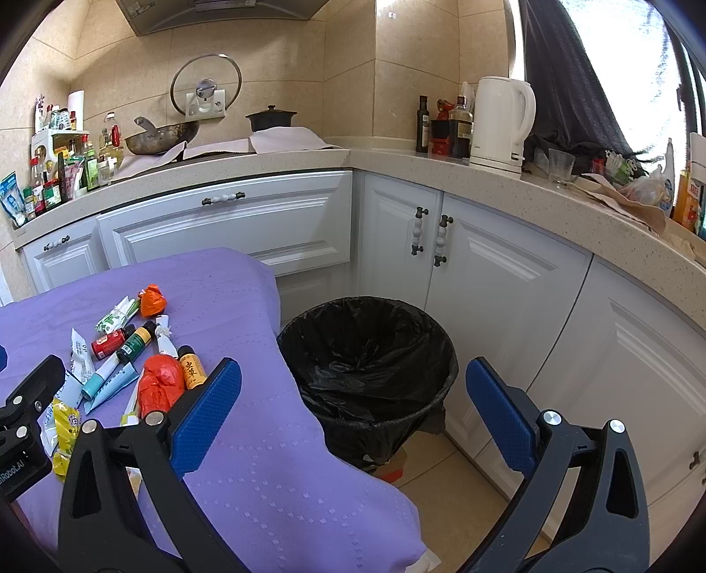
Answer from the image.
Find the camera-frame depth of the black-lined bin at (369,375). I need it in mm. 473 mm
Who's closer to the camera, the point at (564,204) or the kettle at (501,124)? the point at (564,204)
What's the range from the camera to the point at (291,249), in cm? 82 cm
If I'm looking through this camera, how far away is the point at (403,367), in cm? 46 cm
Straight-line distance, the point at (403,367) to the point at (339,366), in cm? 12 cm
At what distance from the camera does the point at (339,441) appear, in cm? 31 cm
